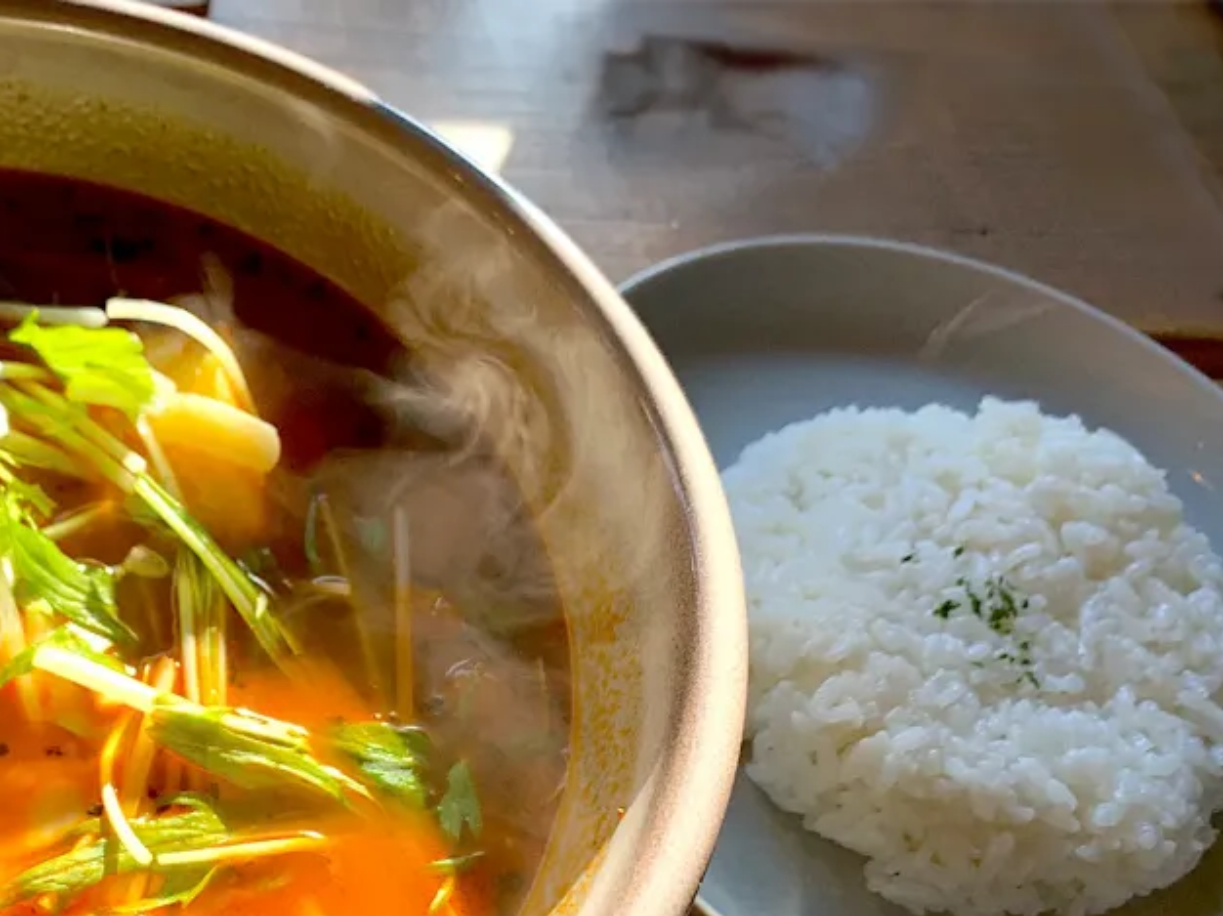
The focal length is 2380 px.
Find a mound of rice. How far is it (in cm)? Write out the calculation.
Pixel: (991, 657)
Opposite edges: (764, 438), (1194, 860)
Size in pixels = √((1194 − 764)² + (860 − 438)²) = 602 px
Actual size ≈ 10.5 cm
Distance from the camera = focal length × actual size / size in pixels = 2380 × 10.5 / 602 = 41.5 cm
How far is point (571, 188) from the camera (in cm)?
46.5
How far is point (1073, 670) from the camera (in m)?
0.418
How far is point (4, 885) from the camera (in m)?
0.333
